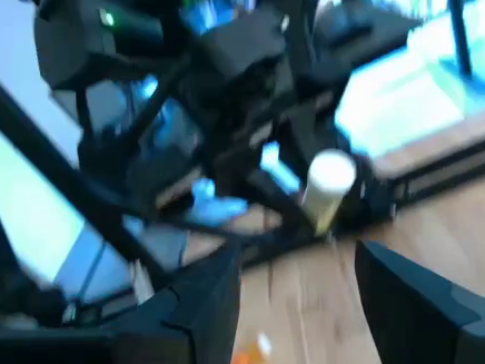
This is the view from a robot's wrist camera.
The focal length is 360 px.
Does the extended centerline of the gripper come within 0.02 metres of the white cap located at (333,168)? Answer: No
After going 0.29 metres forward, am I still short of the white cap located at (333,168)? Answer: No
